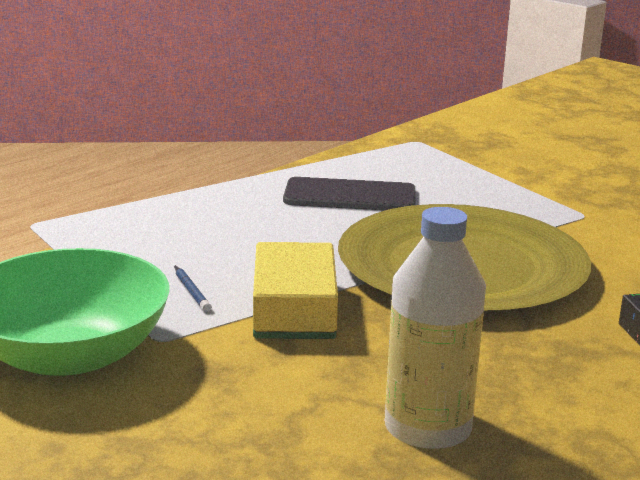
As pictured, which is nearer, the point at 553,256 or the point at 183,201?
the point at 553,256

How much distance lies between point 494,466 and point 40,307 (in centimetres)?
40.2

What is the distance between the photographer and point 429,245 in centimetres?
73.4

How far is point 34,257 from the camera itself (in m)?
0.923

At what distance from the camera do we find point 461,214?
737 millimetres

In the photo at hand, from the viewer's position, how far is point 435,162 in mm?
1308

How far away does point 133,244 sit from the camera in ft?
3.516

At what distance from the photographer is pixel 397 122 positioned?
3885 mm

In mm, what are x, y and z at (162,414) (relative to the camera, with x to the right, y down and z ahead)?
(-115, 128, 804)

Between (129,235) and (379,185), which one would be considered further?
(379,185)

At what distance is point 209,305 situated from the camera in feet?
3.101

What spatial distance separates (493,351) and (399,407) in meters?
0.157

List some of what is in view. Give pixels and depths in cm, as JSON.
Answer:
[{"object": "plate", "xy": [493, 239], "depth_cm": 109.5}, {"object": "sponge", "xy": [295, 291], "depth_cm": 89.8}]

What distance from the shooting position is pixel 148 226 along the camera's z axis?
1.113 metres

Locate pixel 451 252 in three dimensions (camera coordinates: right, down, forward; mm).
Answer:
(87, 8, 731)

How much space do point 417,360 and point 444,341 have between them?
0.024 metres

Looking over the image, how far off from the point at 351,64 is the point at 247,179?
260.5 cm

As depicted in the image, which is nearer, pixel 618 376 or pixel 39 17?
pixel 618 376
